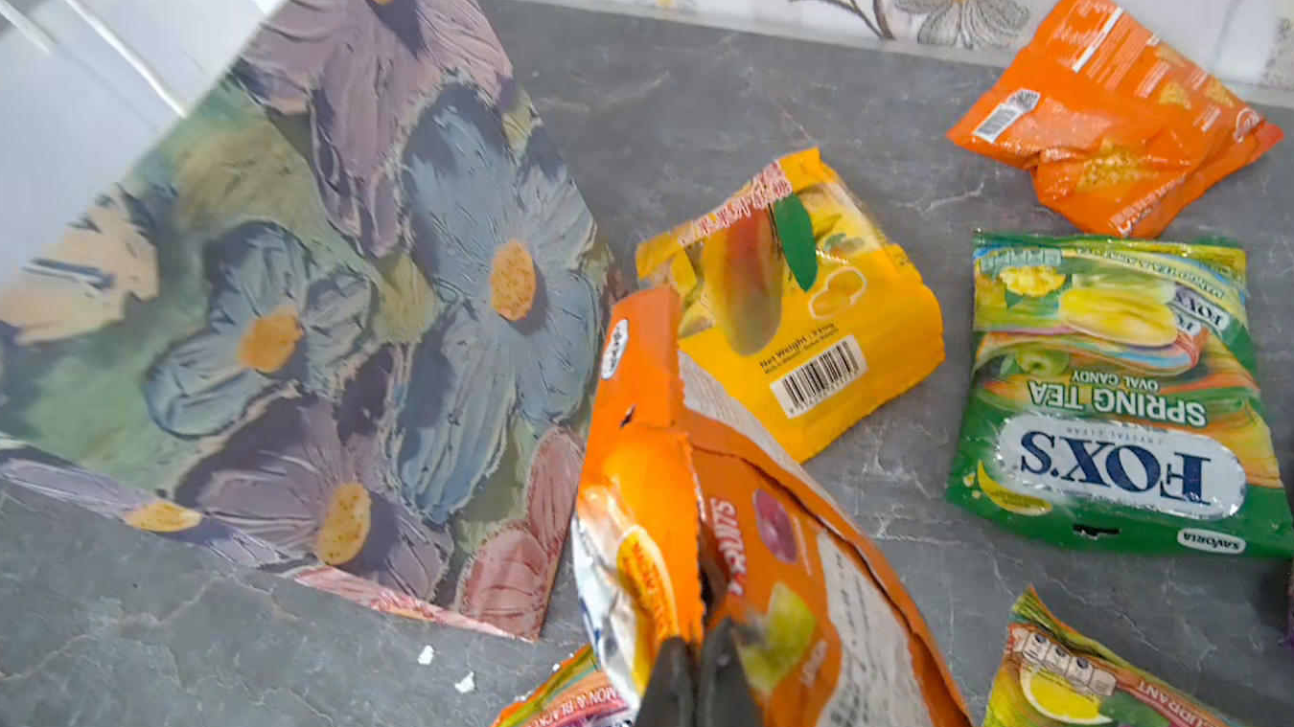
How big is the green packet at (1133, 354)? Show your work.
Physical span ≈ 15.4 cm
Opposite edges: (1120, 549), (1141, 241)
Span in pixels = √((1141 − 1120)² + (549 − 241)²) = 309 px
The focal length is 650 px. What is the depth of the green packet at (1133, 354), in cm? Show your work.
Depth = focal length × physical span / span in pixels = 650 × 15.4 / 309 = 32.4 cm
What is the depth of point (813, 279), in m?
0.35
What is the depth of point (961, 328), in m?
0.38
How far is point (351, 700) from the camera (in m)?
0.35
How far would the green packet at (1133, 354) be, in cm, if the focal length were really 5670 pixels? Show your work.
Depth = focal length × physical span / span in pixels = 5670 × 15.4 / 309 = 282.6 cm
